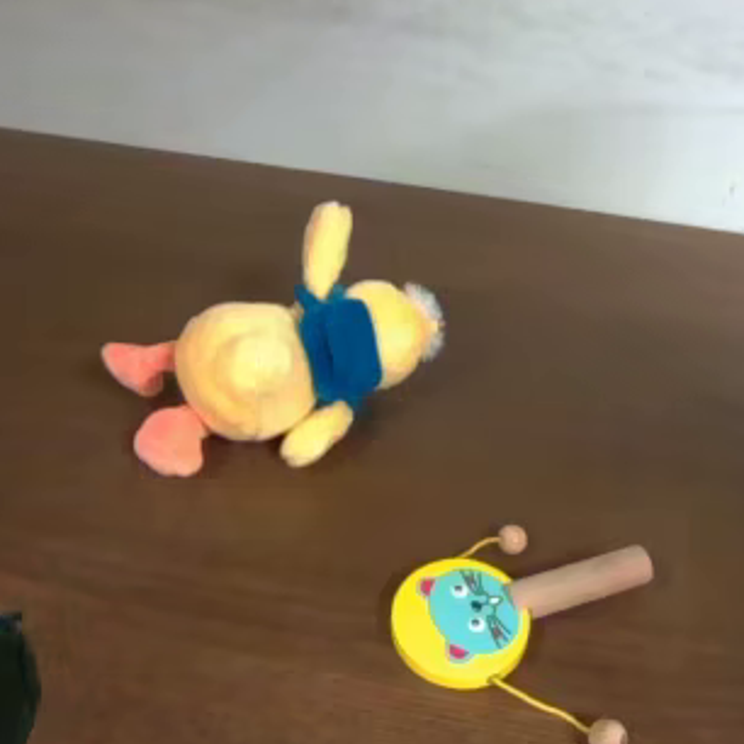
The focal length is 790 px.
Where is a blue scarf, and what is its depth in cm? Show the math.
Pixel: (339, 336)
Opposite edges: (330, 292), (349, 405)
Size in pixels = √((349 − 330)² + (405 − 292)²) = 115 px
Actual size ≈ 5.2 cm
Depth = focal length × actual size / size in pixels = 790 × 5.2 / 115 = 35.7 cm
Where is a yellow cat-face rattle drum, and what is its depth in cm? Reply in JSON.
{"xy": [463, 611], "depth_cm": 28.3}
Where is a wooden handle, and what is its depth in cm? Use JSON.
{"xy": [570, 587], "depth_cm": 29.6}
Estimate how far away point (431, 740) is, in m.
0.253
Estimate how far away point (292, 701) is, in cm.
26.0
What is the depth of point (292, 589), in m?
0.297
